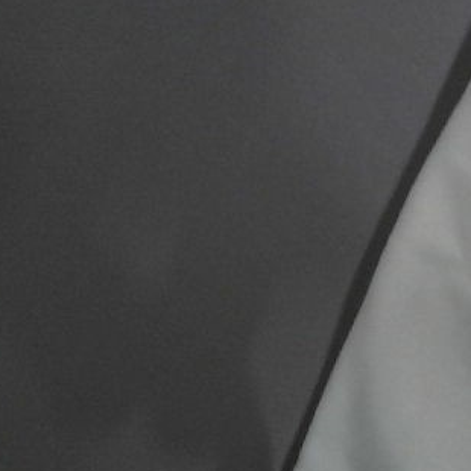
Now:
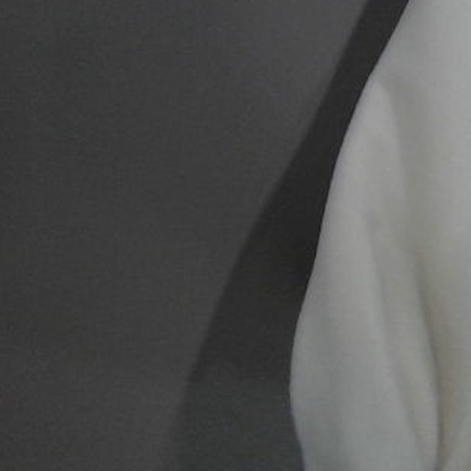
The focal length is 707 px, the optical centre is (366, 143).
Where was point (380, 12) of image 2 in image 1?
out of view
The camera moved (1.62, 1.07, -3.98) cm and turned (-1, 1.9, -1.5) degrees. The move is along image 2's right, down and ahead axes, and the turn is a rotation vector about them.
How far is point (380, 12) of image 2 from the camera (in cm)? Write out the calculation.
Match in image 1: out of view, so can't triangulate
Estimated depth ≈ 19.7 cm
